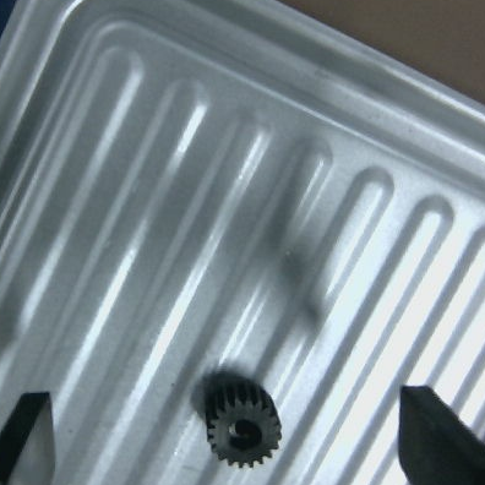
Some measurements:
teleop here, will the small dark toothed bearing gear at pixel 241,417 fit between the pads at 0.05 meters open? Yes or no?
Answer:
Yes.
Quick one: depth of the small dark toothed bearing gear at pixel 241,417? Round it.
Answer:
16 centimeters.
